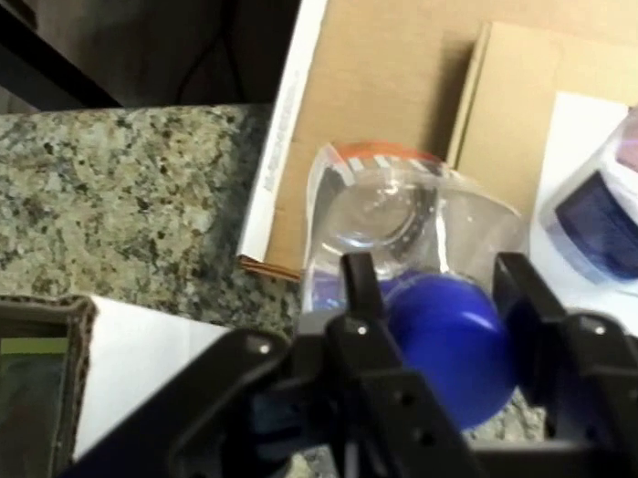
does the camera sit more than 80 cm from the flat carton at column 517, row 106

no

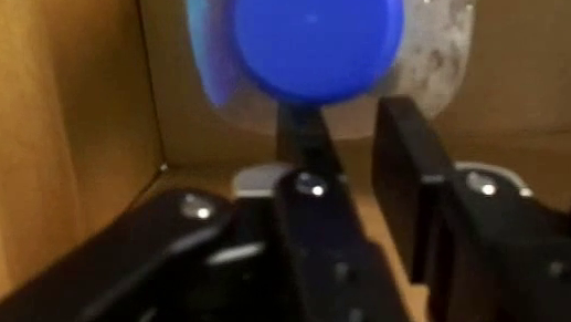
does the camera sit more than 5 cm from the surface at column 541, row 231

yes

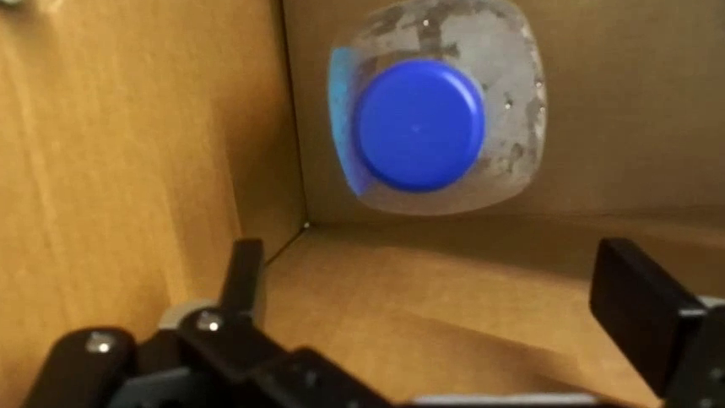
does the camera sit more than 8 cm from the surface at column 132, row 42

yes

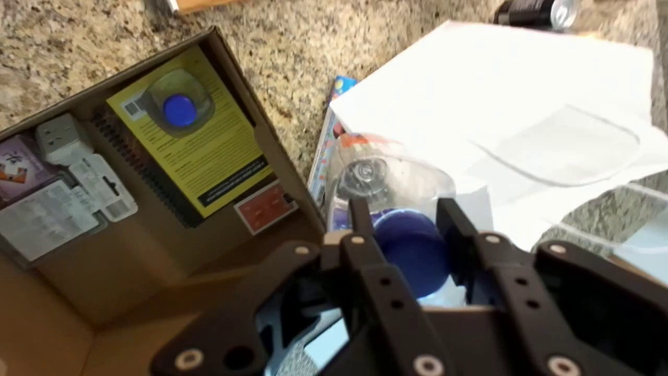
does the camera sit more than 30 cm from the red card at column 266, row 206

yes

